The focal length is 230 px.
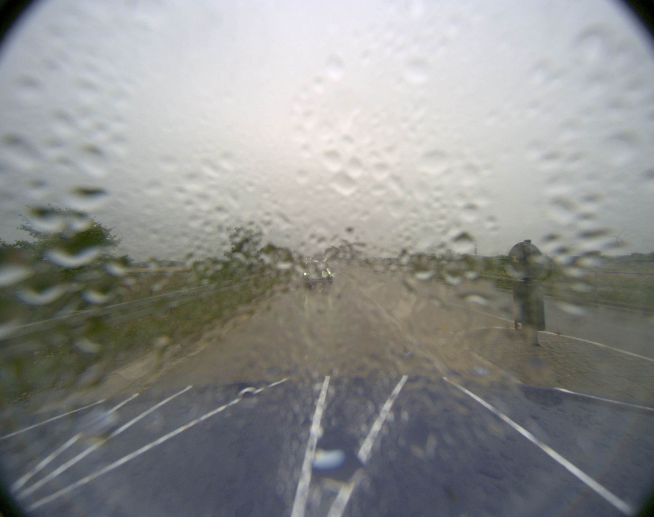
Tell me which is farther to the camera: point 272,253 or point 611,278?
point 272,253

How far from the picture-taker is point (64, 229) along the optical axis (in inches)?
284

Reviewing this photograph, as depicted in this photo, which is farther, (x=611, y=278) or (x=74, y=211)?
(x=611, y=278)

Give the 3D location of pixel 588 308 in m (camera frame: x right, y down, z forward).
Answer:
(8.38, 1.53, 7.40)

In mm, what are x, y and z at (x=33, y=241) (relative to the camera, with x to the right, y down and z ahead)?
(-9505, -618, 7402)

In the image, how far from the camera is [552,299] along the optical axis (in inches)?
340

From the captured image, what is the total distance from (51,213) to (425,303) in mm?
13263

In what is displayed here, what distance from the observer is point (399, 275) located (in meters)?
19.6

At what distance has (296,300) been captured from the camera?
9378 mm

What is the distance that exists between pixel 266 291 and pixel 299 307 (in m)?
3.00

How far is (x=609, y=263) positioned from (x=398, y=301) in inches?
411

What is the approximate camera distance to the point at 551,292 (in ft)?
30.3

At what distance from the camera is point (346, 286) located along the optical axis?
13.4 m

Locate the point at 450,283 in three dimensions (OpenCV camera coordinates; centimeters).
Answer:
(821, 153, 1544)

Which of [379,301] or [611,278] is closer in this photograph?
[379,301]

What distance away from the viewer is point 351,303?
8560 mm

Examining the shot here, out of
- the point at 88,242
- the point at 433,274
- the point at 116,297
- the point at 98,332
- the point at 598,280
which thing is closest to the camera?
the point at 98,332

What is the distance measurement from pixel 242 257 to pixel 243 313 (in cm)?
1681

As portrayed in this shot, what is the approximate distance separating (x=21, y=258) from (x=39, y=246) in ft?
1.75

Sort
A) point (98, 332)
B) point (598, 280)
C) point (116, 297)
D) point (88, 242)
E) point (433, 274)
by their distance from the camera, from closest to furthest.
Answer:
point (98, 332) < point (88, 242) < point (116, 297) < point (598, 280) < point (433, 274)

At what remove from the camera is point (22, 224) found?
7.41 meters

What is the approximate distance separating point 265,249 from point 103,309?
47.0 ft

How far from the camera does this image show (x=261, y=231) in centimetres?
2316
